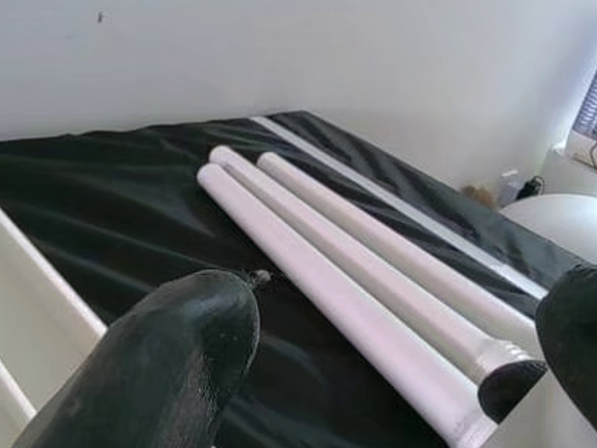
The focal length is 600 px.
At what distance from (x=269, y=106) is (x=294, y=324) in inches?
19.33

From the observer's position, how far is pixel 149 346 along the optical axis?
71 mm

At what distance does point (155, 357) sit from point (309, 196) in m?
0.488

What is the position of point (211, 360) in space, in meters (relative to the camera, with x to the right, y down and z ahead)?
(-0.012, 0.018, 0.080)

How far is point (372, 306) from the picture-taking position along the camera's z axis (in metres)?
0.395

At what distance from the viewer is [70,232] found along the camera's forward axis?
1.494 ft

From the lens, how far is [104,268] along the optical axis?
0.425m

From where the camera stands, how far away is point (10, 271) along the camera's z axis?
36.6 cm

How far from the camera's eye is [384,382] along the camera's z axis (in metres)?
0.361

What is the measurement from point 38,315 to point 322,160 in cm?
44.0

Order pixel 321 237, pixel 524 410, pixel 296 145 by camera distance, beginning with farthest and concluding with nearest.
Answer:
pixel 296 145
pixel 321 237
pixel 524 410

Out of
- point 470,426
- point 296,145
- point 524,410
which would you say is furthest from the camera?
point 296,145

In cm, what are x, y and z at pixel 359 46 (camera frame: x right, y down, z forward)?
(9.2, -26.2, 89.4)

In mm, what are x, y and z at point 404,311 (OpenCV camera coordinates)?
(72, 59, 396)

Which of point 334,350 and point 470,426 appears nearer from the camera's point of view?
point 470,426

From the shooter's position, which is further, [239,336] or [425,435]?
[425,435]

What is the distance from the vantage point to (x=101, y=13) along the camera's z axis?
1.986ft

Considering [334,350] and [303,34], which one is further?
[303,34]

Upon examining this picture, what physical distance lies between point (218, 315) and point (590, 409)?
0.055 m

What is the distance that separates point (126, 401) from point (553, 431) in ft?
0.248

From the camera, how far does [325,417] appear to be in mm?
329

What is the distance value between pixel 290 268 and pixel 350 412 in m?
0.131

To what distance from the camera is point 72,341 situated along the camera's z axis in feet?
1.047
